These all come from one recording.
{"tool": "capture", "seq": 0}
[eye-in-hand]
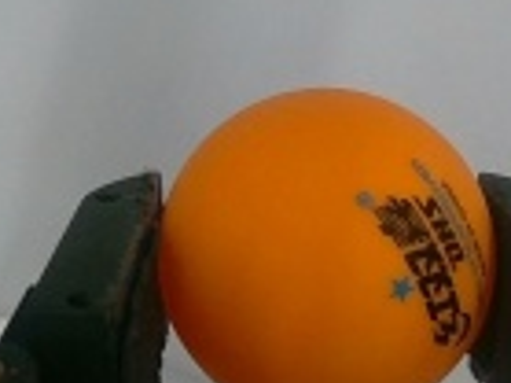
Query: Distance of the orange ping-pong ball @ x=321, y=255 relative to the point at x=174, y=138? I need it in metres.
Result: 0.252
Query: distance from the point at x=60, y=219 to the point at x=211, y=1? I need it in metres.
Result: 0.108
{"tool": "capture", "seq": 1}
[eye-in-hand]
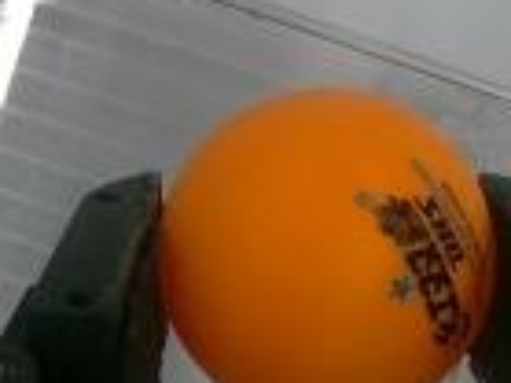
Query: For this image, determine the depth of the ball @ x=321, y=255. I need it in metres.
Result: 0.070
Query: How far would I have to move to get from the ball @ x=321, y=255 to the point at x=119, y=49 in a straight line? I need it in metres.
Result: 0.145
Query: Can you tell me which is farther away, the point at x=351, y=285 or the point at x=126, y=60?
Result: point at x=126, y=60
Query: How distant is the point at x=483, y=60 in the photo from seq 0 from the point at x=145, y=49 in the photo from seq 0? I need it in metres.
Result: 0.134
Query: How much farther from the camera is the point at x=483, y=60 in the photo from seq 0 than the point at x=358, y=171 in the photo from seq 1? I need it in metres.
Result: 0.223
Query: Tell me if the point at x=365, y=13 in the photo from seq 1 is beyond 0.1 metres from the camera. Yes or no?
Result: Yes.
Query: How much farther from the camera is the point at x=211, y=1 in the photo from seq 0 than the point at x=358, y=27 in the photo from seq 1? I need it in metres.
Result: 0.121
